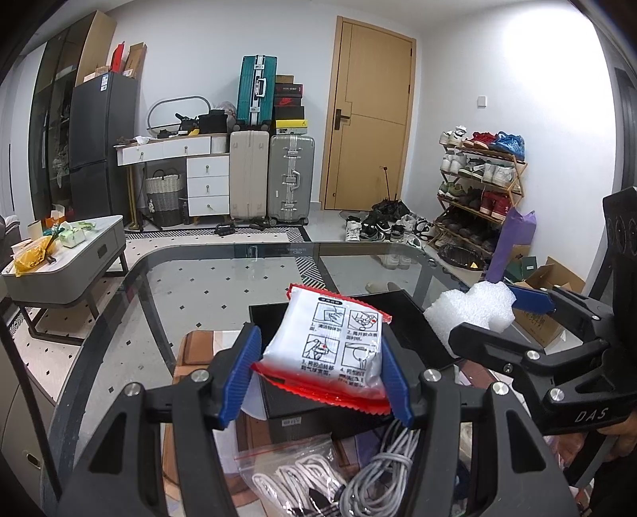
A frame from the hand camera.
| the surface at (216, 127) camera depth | 1.54 metres |
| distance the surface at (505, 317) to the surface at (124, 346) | 0.41 metres |
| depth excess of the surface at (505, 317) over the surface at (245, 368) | 0.03 metres |
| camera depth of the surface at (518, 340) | 0.08 metres |
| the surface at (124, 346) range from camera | 0.24 metres |
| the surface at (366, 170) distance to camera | 2.39 metres |
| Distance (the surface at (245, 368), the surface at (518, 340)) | 0.13 metres |
